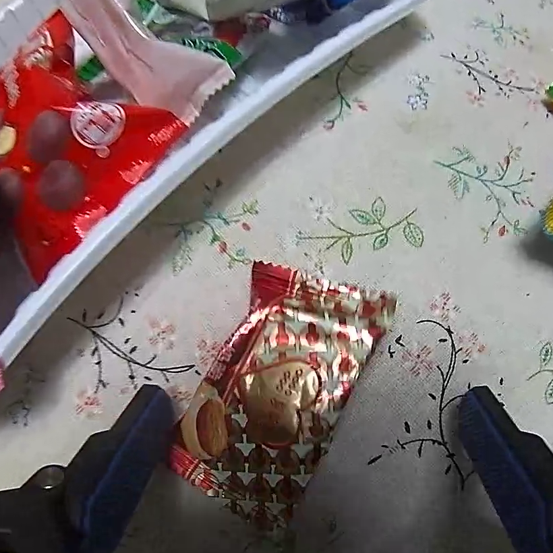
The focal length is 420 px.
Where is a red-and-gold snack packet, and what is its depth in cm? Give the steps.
Location: (257, 424)
Endpoints: (216, 359), (337, 416)
Apparent size = √((337 − 216)² + (416 − 359)²) = 134 px
Real size ≈ 4.1 cm
Distance from the camera = focal length × real size ÷ apparent size = 420 × 4.1 ÷ 134 = 12.9 cm
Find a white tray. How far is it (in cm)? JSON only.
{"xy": [332, 40], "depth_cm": 13.1}
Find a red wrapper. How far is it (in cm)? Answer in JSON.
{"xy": [70, 153], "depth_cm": 11.2}
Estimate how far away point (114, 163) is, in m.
0.12
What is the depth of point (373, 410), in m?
0.12
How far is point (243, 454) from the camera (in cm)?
11.7
